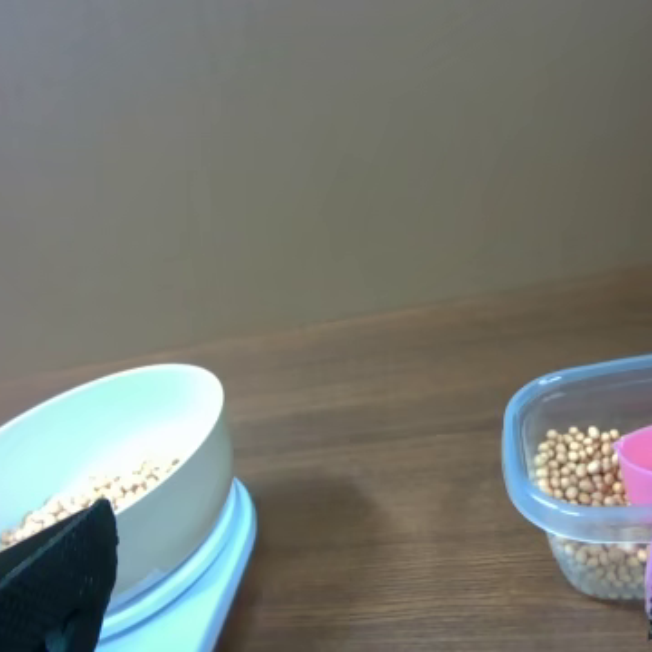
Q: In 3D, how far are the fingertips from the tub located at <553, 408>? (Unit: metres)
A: 0.25 m.
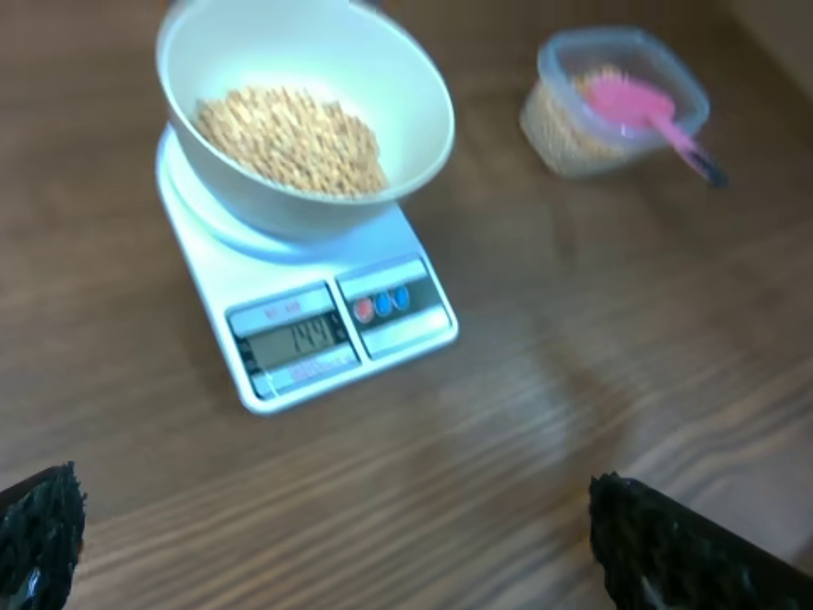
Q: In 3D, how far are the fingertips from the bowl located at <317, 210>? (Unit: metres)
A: 0.20 m.
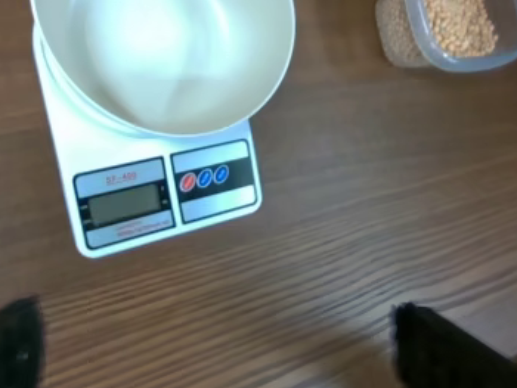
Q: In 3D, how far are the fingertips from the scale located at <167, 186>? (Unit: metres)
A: 0.27 m.
